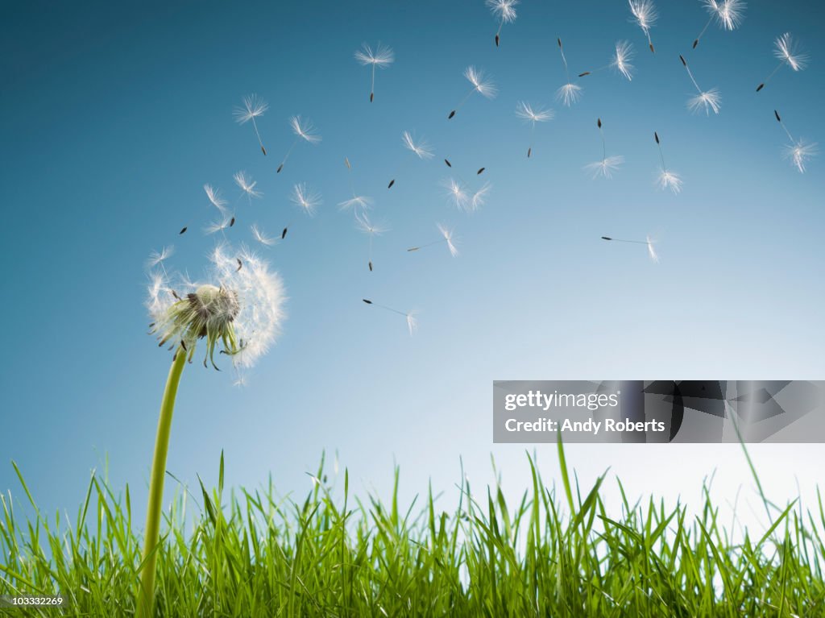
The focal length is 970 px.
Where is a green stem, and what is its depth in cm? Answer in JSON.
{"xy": [159, 487], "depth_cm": 31.5}
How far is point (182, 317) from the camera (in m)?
0.336
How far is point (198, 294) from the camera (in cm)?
33.7
